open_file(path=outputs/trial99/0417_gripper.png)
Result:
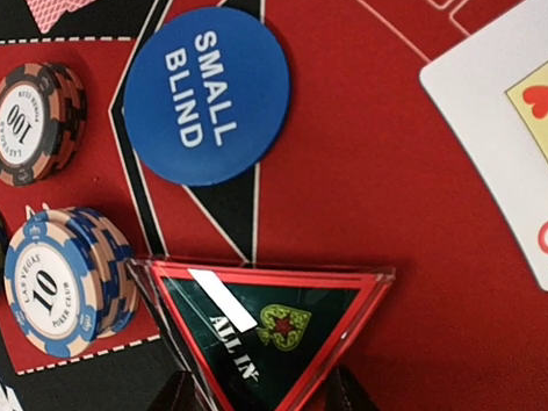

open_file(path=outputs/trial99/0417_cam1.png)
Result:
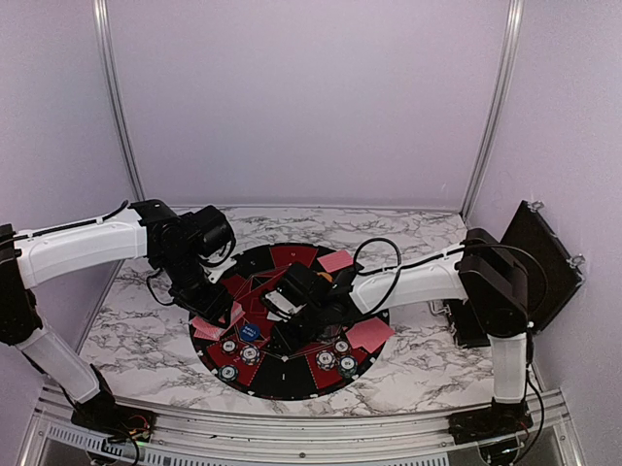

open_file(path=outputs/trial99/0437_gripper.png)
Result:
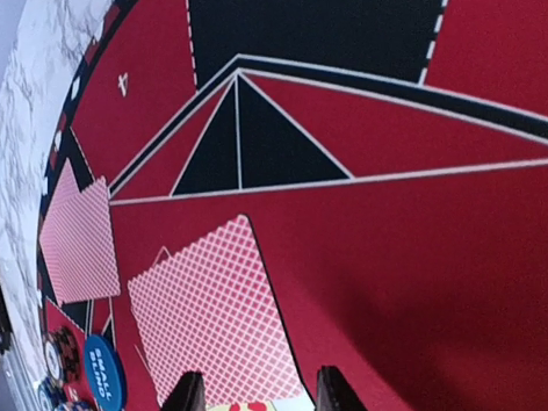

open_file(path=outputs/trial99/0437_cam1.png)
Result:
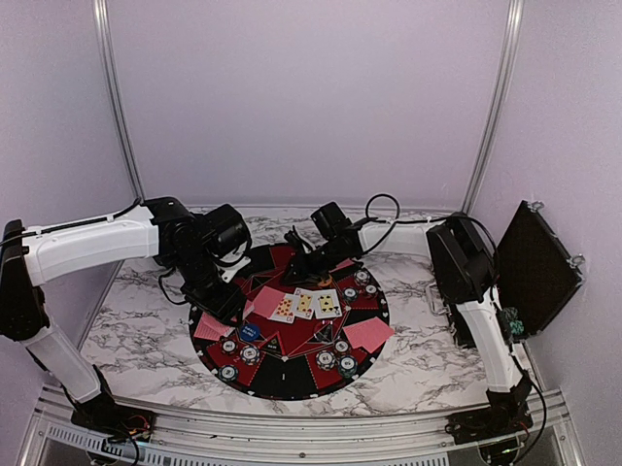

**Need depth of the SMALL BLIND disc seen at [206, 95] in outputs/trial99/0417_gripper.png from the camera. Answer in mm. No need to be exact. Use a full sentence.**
The SMALL BLIND disc seen at [206, 95] in outputs/trial99/0417_gripper.png appears at a camera distance of 100 mm.

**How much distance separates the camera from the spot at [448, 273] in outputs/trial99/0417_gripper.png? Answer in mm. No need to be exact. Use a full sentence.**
Measured from the camera, the spot at [448, 273] in outputs/trial99/0417_gripper.png is 89 mm away.

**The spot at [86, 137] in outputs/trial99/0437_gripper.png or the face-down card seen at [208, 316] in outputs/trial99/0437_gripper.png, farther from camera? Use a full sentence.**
Of the two, the spot at [86, 137] in outputs/trial99/0437_gripper.png and the face-down card seen at [208, 316] in outputs/trial99/0437_gripper.png, the farther is the spot at [86, 137] in outputs/trial99/0437_gripper.png.

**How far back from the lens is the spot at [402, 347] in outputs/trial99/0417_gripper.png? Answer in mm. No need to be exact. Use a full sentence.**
As far as I can tell, the spot at [402, 347] in outputs/trial99/0417_gripper.png is 93 mm from the camera.

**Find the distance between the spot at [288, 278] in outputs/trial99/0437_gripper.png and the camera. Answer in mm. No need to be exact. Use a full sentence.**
Along the camera's viewing axis, the spot at [288, 278] in outputs/trial99/0437_gripper.png is 123 mm out.

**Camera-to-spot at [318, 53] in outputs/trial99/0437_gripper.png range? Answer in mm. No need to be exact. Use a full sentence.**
Measured from the camera, the spot at [318, 53] in outputs/trial99/0437_gripper.png is 115 mm away.

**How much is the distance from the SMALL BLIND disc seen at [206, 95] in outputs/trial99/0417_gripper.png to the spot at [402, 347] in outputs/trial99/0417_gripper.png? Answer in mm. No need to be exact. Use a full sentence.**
The distance separating the SMALL BLIND disc seen at [206, 95] in outputs/trial99/0417_gripper.png and the spot at [402, 347] in outputs/trial99/0417_gripper.png is roughly 81 mm.

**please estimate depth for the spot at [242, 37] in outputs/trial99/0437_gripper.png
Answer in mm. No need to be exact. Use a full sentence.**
From the lens, the spot at [242, 37] in outputs/trial99/0437_gripper.png is about 135 mm away.

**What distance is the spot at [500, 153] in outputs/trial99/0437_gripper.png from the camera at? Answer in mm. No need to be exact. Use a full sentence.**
The camera depth at the spot at [500, 153] in outputs/trial99/0437_gripper.png is 83 mm.

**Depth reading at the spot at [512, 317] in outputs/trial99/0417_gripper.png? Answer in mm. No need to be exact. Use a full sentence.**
Along the camera's viewing axis, the spot at [512, 317] in outputs/trial99/0417_gripper.png is 85 mm out.

